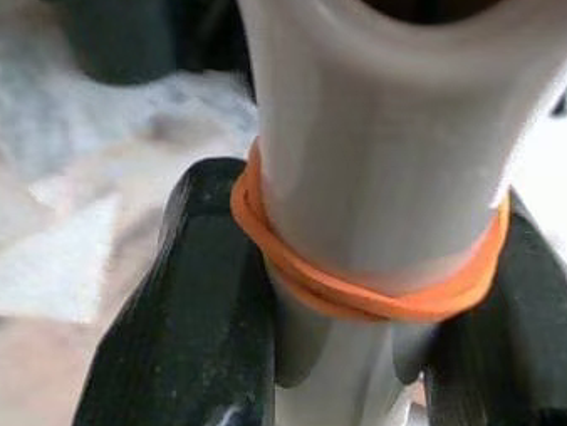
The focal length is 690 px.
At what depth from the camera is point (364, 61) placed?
0.204 feet

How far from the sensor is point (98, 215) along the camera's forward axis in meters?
0.967

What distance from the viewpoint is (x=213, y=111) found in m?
1.078

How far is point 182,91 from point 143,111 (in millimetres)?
72

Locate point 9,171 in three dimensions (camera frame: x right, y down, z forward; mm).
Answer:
(-406, -62, 1017)

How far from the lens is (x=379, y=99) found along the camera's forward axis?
0.064m

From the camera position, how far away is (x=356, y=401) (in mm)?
86

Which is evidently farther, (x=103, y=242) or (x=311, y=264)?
(x=103, y=242)

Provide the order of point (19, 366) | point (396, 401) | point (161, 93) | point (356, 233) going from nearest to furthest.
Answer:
point (356, 233) < point (396, 401) < point (19, 366) < point (161, 93)

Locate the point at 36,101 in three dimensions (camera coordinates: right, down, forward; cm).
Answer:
(-40.1, -18.1, 110.3)

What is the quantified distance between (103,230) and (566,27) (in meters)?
0.930

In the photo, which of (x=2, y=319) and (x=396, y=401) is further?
(x=2, y=319)

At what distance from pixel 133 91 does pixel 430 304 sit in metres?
1.097

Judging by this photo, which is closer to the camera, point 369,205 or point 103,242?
point 369,205

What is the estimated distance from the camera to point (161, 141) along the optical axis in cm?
104.4

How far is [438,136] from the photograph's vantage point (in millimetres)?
67

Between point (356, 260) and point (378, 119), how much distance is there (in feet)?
0.046

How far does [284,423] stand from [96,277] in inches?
33.66

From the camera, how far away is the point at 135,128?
1.060 meters

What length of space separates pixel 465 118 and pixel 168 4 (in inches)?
39.33

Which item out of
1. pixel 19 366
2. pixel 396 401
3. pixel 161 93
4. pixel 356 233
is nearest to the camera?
pixel 356 233

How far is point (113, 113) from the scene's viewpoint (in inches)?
42.57

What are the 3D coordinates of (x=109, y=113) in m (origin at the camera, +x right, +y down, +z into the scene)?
(-0.275, -0.159, 1.081)
